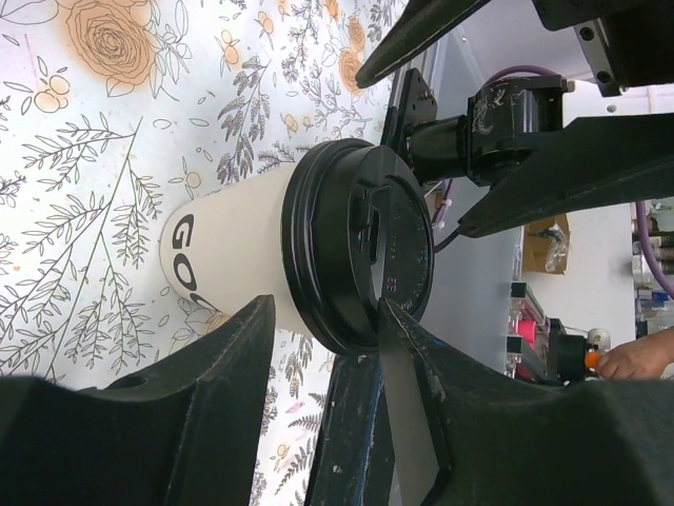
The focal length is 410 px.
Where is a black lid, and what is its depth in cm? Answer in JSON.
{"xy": [356, 236], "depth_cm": 14.1}
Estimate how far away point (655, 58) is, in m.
0.16
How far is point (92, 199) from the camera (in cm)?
19.2
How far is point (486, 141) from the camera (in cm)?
36.3
